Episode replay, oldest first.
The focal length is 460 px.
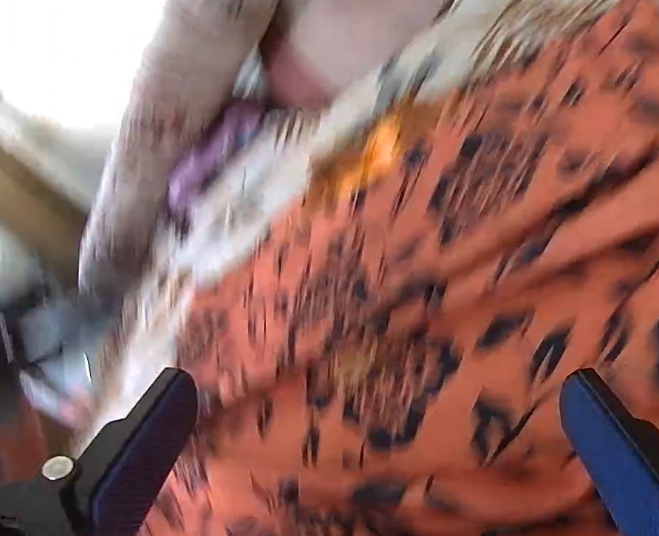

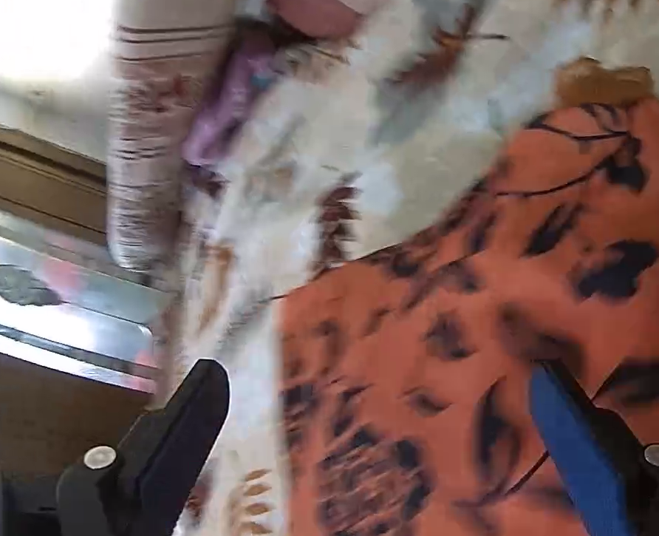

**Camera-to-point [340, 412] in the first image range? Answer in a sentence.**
The range from the camera to point [340, 412] in the first image is 0.234 m.

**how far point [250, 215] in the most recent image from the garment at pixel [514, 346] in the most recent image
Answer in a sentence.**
Measured point to point, point [250, 215] in the most recent image and the garment at pixel [514, 346] in the most recent image are 0.447 m apart.

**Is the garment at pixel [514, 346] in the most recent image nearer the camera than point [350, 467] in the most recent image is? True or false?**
True

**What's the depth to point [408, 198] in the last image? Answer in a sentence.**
The range from the camera to point [408, 198] in the last image is 0.293 m.

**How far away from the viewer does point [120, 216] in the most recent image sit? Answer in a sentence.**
The scene depth at point [120, 216] in the most recent image is 0.717 m.

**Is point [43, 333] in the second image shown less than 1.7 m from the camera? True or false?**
True

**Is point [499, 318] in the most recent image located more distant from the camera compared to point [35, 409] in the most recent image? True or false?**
False

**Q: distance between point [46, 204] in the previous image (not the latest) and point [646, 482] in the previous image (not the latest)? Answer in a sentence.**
From point [46, 204] in the previous image (not the latest) to point [646, 482] in the previous image (not the latest) it is 1.442 m.

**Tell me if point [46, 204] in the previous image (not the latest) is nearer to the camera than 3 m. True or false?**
True

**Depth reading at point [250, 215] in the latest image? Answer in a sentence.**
Point [250, 215] in the latest image appears at a camera distance of 0.545 m.

